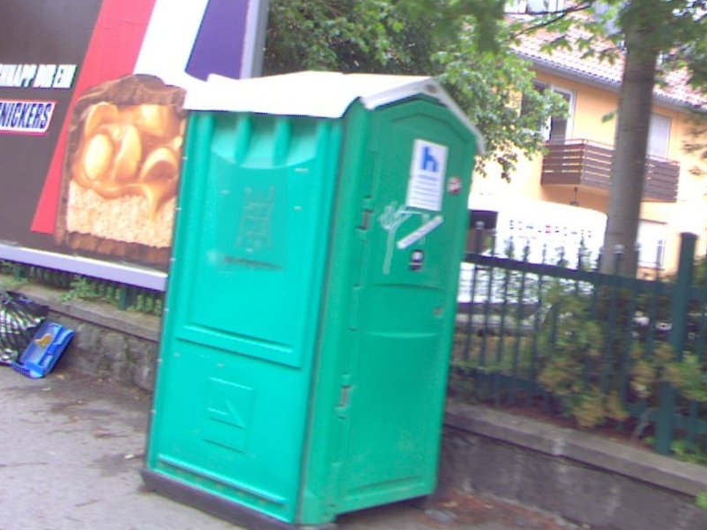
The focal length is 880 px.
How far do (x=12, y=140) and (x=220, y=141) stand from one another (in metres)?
4.55

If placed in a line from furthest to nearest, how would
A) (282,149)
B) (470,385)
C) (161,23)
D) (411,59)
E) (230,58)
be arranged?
(411,59)
(161,23)
(230,58)
(470,385)
(282,149)

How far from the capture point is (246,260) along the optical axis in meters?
4.42

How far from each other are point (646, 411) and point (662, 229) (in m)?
20.4

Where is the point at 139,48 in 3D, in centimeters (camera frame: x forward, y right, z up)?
(734, -164, 165)

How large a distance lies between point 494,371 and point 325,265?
1.55m

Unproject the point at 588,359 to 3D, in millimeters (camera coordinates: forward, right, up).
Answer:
(4843, 1330, -521)

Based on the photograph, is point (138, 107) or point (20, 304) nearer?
point (138, 107)

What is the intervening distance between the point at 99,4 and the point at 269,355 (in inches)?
180

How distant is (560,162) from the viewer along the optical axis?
884 inches

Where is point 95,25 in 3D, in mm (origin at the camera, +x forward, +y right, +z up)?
(7739, -2073, 1908)

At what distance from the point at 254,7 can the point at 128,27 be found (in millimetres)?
1492

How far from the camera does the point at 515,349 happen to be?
5729 mm

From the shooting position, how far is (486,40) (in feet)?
13.5

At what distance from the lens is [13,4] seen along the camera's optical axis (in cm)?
863

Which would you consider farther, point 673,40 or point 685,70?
point 685,70

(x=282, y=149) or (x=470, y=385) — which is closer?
(x=282, y=149)

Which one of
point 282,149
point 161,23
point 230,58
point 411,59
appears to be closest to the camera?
point 282,149

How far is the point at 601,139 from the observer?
22.0m

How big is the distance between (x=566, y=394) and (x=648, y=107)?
1.86 m

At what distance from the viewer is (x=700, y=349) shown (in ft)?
14.9

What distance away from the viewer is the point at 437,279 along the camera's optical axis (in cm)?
449

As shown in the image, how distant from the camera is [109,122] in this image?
7552 mm
